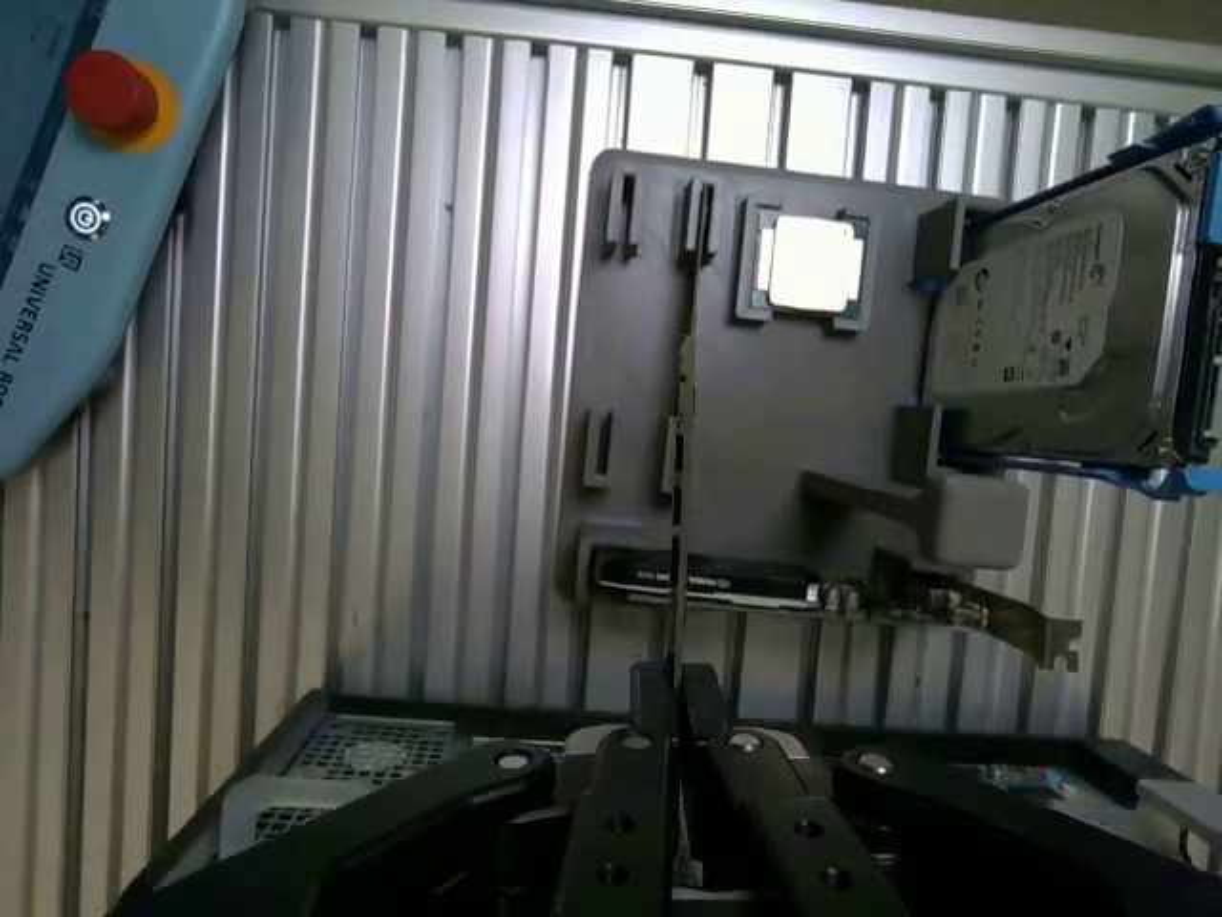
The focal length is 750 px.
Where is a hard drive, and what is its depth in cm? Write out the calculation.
Pixel: (1075, 323)
Endpoints: (1069, 462), (1078, 180)
Size in pixels = sqrt((1078 - 1069)^2 + (462 - 180)^2) = 282 px
Physical size ≈ 10.5 cm
Distance = focal length * physical size / size in pixels = 750 * 10.5 / 282 = 27.9 cm
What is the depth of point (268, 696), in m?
0.361
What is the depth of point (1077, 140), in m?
0.382
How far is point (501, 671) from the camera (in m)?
0.371
